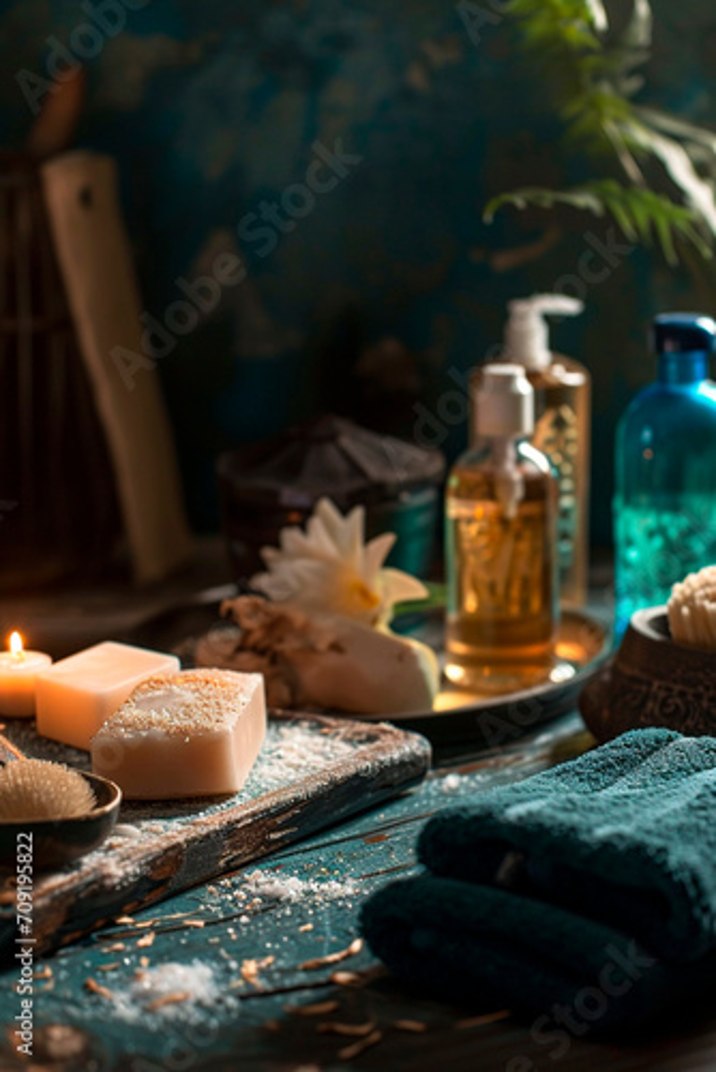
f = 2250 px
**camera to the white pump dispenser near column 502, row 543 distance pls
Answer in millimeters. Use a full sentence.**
The white pump dispenser near column 502, row 543 lies at roughly 1226 mm from the camera.

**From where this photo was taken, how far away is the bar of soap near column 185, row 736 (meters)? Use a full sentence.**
The bar of soap near column 185, row 736 appears at a camera distance of 1.02 m.

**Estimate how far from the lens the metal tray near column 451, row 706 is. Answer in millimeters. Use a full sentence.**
Relative to the camera, the metal tray near column 451, row 706 sits at a depth of 1162 mm.

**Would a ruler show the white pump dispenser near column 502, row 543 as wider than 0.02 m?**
Yes

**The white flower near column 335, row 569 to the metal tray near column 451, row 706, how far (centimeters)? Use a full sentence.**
The vector from the white flower near column 335, row 569 to the metal tray near column 451, row 706 has a length of 10 cm.

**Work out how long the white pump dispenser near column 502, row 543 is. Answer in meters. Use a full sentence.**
A ruler laid along the white pump dispenser near column 502, row 543 would read about 0.18 m.

